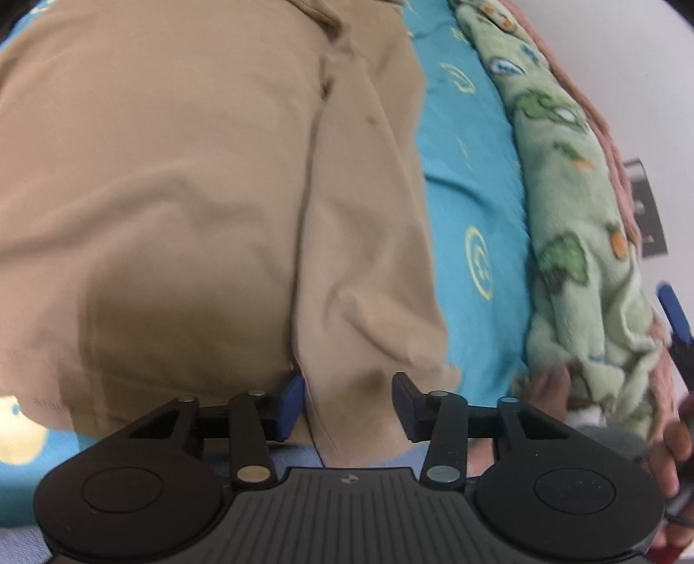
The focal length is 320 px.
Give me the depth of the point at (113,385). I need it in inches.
4.7 in
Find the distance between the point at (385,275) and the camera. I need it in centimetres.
17.0 cm
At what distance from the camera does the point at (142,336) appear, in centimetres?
13.1 cm
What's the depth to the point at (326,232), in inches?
6.6 in
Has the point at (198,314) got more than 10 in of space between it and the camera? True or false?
false
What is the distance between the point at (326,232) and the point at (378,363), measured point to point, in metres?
0.073 m
